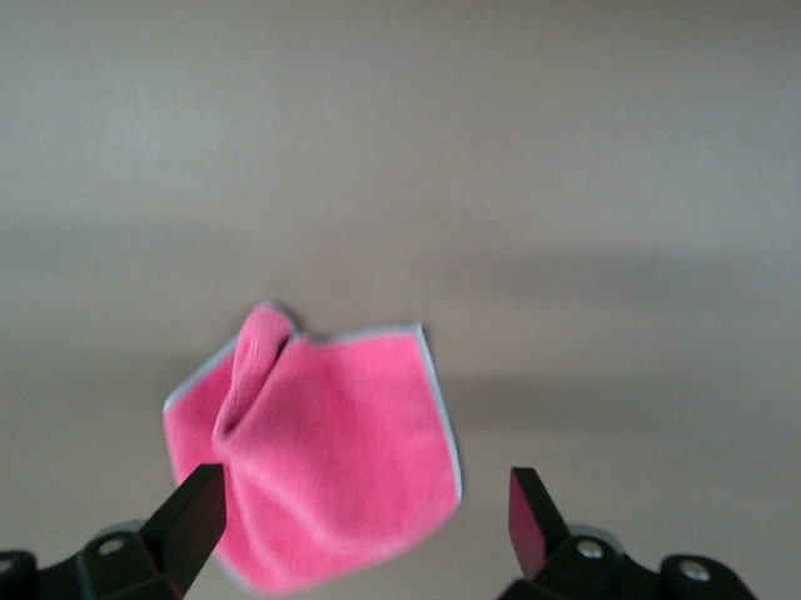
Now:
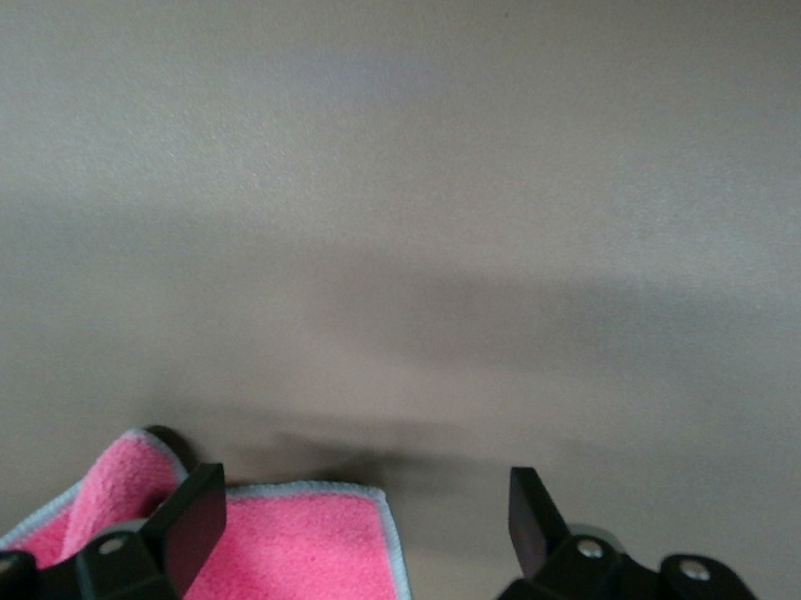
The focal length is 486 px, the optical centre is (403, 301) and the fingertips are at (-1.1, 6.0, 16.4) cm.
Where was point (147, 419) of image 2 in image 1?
[269, 296]
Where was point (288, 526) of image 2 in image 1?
[362, 360]
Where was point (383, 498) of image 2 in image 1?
[420, 332]
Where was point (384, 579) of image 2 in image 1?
[425, 388]
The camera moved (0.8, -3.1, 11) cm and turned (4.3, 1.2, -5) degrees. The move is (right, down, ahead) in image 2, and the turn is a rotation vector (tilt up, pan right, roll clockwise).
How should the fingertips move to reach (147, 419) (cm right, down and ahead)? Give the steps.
Match in image 1: (269, 296)
Lens distortion: small
With the camera's turn undone = (269, 296) rotated by (-4.3, -1.2, 5) degrees = (257, 320)
Disparity in x = 257 - 147 = 110 px
Pixels from centre = 257 - 403 = -146 px
Depth = (focal length * move right - pixels from centre * move ahead) / disparity = (486 * 0.8 - (-146) * 11) / 110 = (388.8 - (-1606)) / 110 = 1994.8 / 110 = 18.1 cm
Right of the camera = (x - centre x) * depth / focal length = (147 - 403) * 18.1 / 486 = -9.5 cm
Down from the camera = (y - centre y) * depth / focal length = (419 - 301) * 18.1 / 486 = 4.4 cm
Offset = (right, down, depth) - fingertips = (-9.5, 4.4, 18.1) - (-1.1, 6.0, 16.4) = (-8.4, -1.6, 1.7) cm
If I closed now, would that point be between the fingertips? no
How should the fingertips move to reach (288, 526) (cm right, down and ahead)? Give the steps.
Match in image 1: (362, 360)
Lens distortion: small
With the camera's turn undone = (362, 360) rotated by (-4.3, -1.2, 5) degrees = (345, 393)
Disparity in y = 393 - 526 = -133 px
Pixels from centre = 393 - 301 = 92 px
Depth = (focal length * move down - pixels from centre * move ahead) / disparity = (486 * (-3.1) - 92 * 11) / (-133) = (-1506.6 - 1012) / (-133) = -2518.6 / (-133) = 18.9 cm
Right of the camera = (x - centre x) * depth / focal length = (288 - 403) * 18.9 / 486 = -4.5 cm
Down from the camera = (y - centre y) * depth / focal length = (526 - 301) * 18.9 / 486 = 8.8 cm
Offset = (right, down, depth) - fingertips = (-4.5, 8.8, 18.9) - (-1.1, 6.0, 16.4) = (-3.4, 2.8, 2.5) cm
If I closed now, would that point be between the fingertips? no
